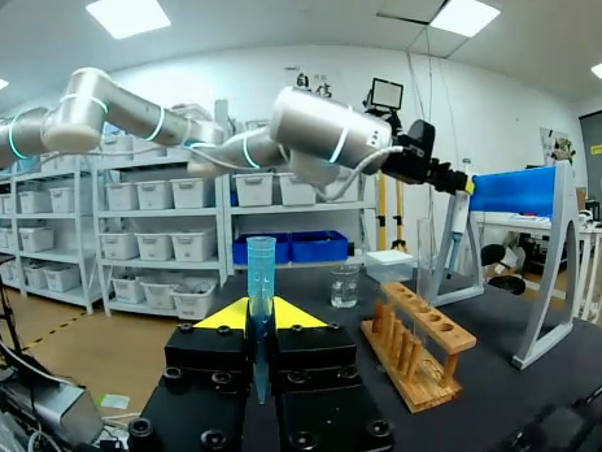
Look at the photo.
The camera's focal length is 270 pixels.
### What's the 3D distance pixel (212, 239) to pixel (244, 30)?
199 cm

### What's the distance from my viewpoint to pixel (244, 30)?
209 cm

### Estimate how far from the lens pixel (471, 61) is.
255 cm

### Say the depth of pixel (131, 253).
201 cm

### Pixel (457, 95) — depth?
262 cm

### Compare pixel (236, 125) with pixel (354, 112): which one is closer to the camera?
Pixel (354, 112)

